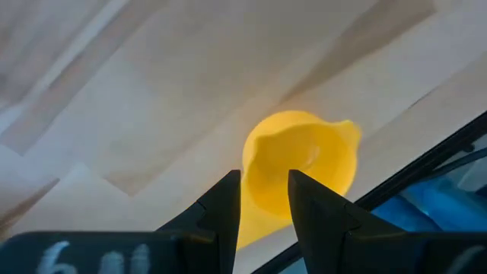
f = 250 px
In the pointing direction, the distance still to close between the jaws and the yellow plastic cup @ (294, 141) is 5.9 cm.
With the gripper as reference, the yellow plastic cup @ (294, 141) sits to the right.
